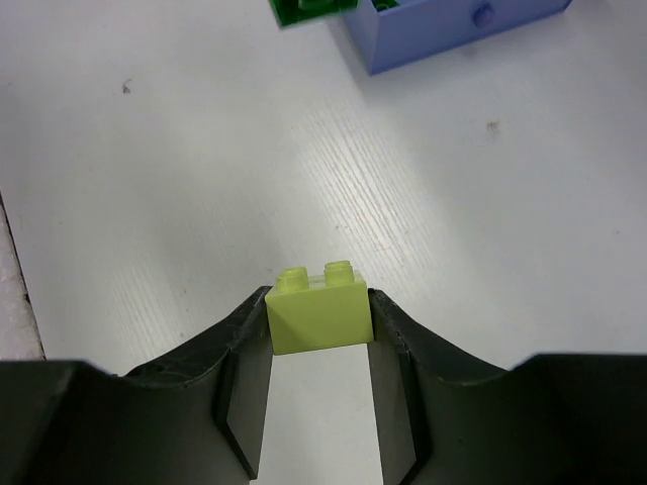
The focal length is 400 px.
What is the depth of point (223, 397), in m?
0.077
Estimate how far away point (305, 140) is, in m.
0.369
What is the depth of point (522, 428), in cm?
3.8
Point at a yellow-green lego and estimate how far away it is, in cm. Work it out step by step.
Position in the image: (315, 312)
Endpoints: (268, 313), (367, 300)
Apparent size = sqrt((367 - 268)^2 + (313 - 300)^2) = 100 px
Physical size: about 3.1 cm
Distance = focal length * physical size / apparent size = 400 * 3.1 / 100 = 12.4 cm
